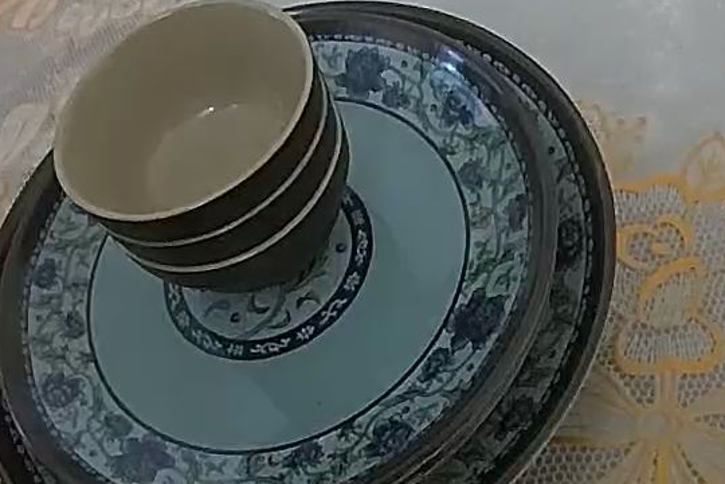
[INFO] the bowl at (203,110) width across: 5.9 centimeters.
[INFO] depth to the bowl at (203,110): 18.4 centimeters.
